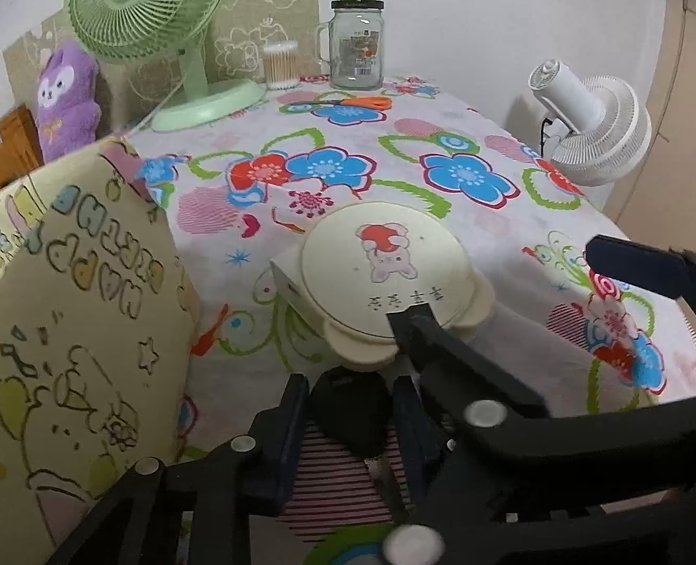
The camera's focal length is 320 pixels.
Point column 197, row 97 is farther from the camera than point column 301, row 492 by 26.4 centimetres.
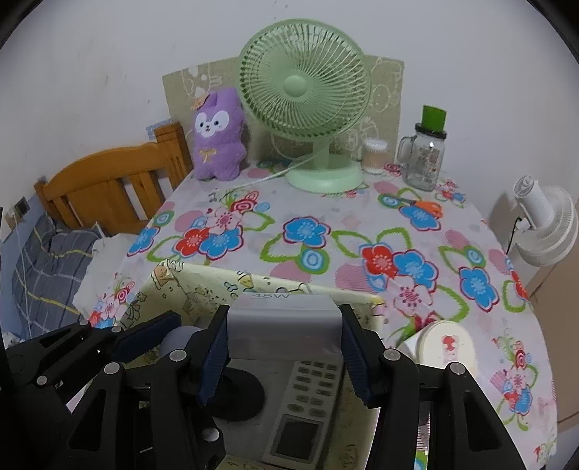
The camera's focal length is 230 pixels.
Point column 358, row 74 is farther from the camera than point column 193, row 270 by 8.1 centimetres.
